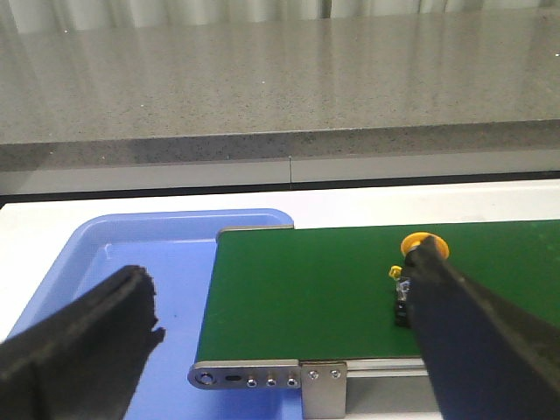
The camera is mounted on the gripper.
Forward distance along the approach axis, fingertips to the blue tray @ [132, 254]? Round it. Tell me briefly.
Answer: 36 centimeters more.
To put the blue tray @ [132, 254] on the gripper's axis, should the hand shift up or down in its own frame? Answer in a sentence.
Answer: It's down.
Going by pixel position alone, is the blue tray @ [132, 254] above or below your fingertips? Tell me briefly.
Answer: In the image, the blue tray @ [132, 254] is above the fingertips.
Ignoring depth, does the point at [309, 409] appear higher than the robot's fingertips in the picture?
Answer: No.
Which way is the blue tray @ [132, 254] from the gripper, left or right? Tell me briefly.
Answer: Left, that's it.
